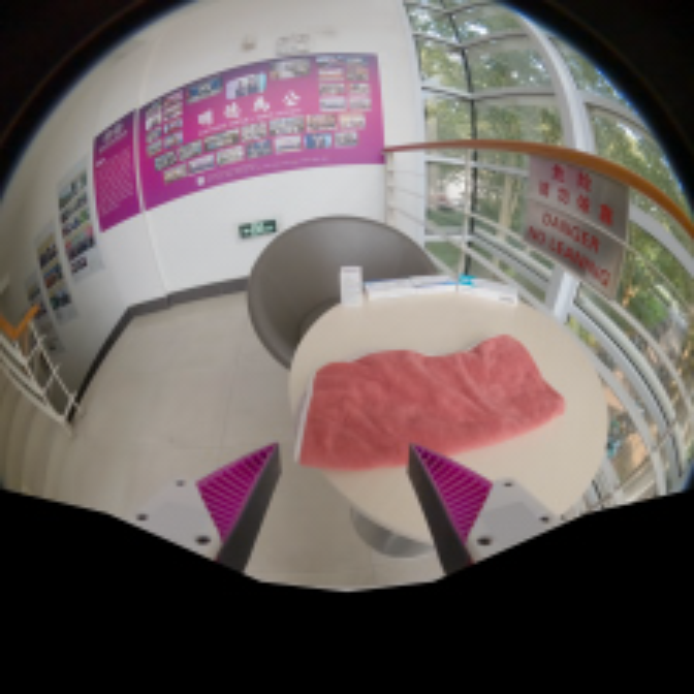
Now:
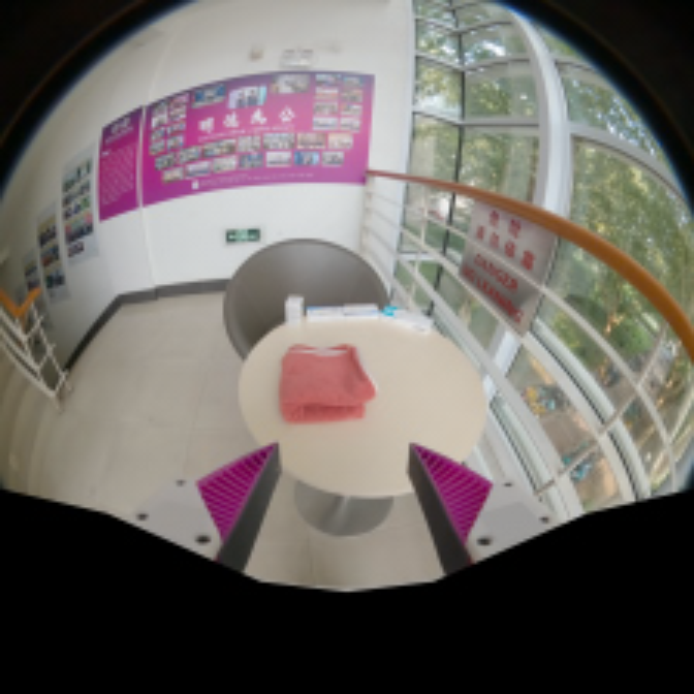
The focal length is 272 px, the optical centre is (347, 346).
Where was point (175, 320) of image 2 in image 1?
[192, 326]
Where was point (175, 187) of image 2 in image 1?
[178, 186]
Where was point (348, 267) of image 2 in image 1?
[388, 243]
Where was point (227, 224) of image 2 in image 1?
[240, 218]
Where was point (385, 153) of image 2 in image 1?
[401, 129]
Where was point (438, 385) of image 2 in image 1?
[553, 365]
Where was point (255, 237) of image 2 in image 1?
[272, 228]
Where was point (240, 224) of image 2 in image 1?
[253, 217]
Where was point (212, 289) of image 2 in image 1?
[230, 290]
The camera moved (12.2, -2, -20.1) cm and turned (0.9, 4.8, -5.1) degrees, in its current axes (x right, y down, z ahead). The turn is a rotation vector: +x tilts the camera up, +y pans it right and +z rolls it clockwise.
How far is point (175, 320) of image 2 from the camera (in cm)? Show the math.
Same point in image 1: (192, 326)
Lens distortion: too large to triangulate
Depth by eye ≈ 208.5 cm
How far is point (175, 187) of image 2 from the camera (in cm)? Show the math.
Same point in image 1: (178, 186)
Lens distortion: too large to triangulate
Depth by eye ≈ 178.4 cm
